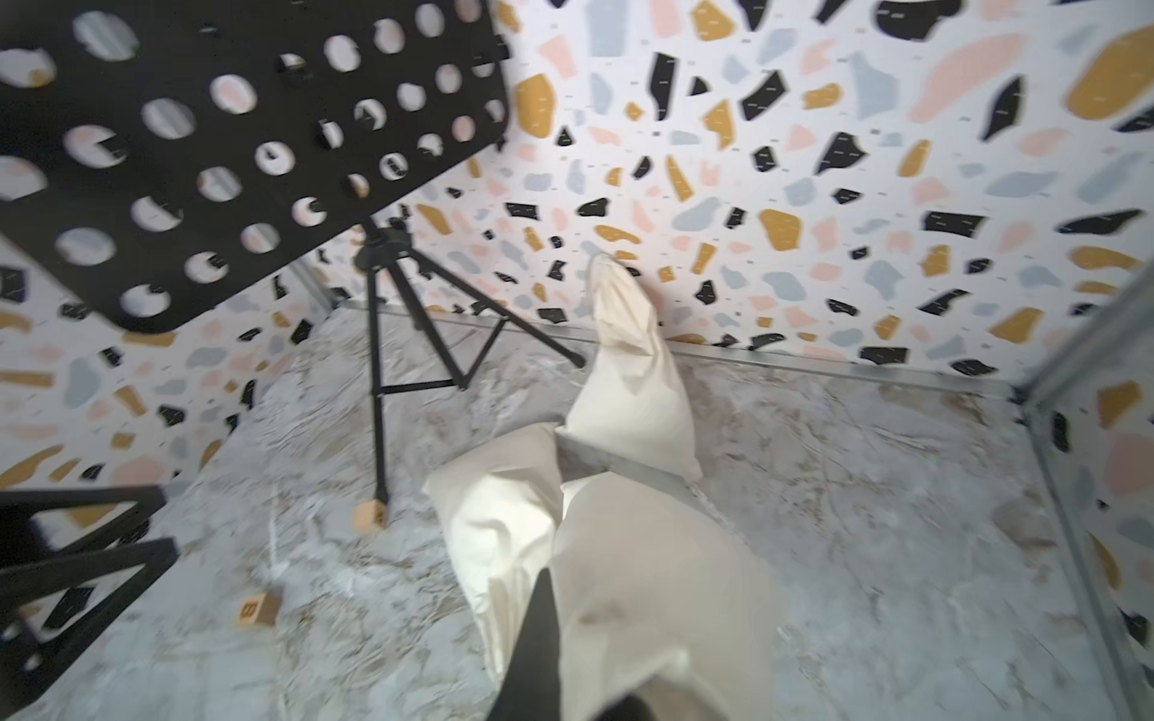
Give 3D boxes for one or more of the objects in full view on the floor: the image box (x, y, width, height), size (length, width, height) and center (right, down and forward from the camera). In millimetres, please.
small wooden cube: [237, 593, 44, 34], [31, 28, 29], [-384, 285, 484] mm
small wooden cube: [352, 499, 36, 35], [36, 28, 32], [-271, 196, 531] mm

